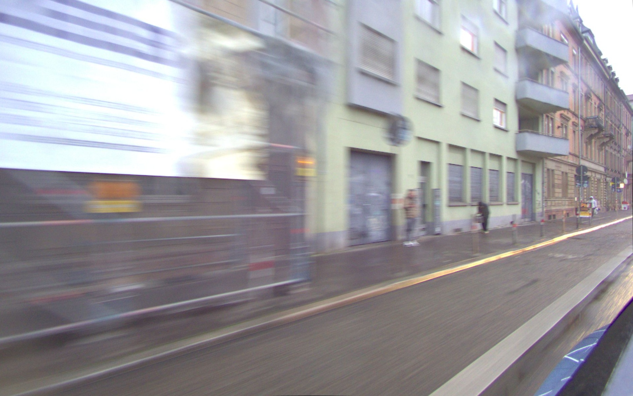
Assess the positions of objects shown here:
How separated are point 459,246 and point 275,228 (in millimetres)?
5727

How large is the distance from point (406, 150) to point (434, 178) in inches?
89.6

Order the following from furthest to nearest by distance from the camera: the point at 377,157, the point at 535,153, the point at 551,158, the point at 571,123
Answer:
the point at 571,123
the point at 551,158
the point at 535,153
the point at 377,157

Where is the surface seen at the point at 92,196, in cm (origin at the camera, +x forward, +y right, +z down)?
(539, -362, 4)

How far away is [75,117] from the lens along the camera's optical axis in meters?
3.23

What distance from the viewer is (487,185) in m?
15.5

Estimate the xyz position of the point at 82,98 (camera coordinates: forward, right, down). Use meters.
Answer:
(3.24, -2.27, -0.91)

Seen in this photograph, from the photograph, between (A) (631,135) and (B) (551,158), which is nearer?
(B) (551,158)

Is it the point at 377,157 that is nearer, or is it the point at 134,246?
the point at 134,246

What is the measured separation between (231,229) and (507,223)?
50.3ft

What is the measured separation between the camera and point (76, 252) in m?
5.13

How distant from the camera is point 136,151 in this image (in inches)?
142

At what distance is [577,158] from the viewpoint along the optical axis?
26549mm

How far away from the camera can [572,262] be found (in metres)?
7.71

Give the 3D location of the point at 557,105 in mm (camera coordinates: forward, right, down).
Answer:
(19492, 14640, -5083)

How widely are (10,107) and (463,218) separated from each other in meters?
14.1

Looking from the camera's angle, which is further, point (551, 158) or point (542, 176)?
point (551, 158)

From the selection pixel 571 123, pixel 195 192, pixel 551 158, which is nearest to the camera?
pixel 195 192

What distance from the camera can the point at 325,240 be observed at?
8.62 m

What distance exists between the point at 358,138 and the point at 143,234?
19.9 feet

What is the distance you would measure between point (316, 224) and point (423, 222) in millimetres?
5716

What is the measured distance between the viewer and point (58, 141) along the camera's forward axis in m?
3.13

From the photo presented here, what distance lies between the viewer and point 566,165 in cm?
2433
